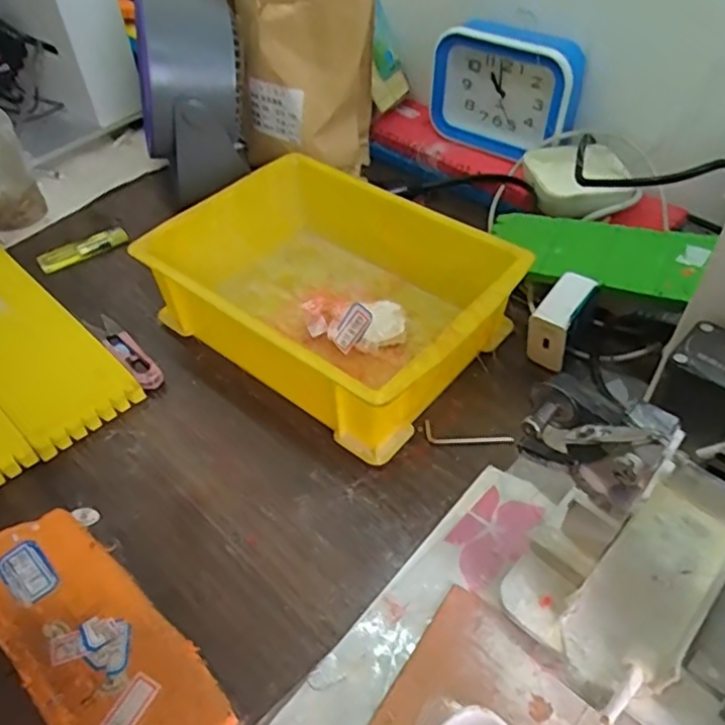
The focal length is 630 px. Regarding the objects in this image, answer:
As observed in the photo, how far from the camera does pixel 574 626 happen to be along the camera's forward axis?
1.047ft

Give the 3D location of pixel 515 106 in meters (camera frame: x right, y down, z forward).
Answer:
(0.147, -0.246, 0.608)

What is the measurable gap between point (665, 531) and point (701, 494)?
2.8 cm

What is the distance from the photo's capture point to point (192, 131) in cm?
58.1

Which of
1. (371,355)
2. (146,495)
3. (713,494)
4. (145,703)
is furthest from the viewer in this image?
(371,355)

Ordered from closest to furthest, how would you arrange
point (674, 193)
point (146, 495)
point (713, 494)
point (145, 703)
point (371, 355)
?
point (145, 703), point (713, 494), point (146, 495), point (371, 355), point (674, 193)

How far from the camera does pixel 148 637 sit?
0.334 metres

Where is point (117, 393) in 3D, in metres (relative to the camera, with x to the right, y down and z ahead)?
(-0.175, 0.022, 0.452)

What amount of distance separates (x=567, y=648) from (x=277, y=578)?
0.163m

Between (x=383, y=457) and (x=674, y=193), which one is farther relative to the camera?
(x=674, y=193)

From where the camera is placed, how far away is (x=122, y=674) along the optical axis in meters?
0.322

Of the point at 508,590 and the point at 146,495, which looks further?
the point at 146,495

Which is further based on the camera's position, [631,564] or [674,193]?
[674,193]

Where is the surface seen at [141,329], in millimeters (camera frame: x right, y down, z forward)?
(-182, -27, 521)

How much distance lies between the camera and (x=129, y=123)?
2.489 feet

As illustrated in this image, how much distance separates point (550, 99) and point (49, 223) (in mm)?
501

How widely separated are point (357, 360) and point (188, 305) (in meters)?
0.139

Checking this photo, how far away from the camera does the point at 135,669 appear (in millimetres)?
322

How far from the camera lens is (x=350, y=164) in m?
0.635

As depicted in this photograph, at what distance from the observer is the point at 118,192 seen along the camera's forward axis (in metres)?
0.673

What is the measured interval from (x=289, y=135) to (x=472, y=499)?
0.402m

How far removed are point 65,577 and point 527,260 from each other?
35.6 cm

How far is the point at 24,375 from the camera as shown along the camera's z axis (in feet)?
2.707
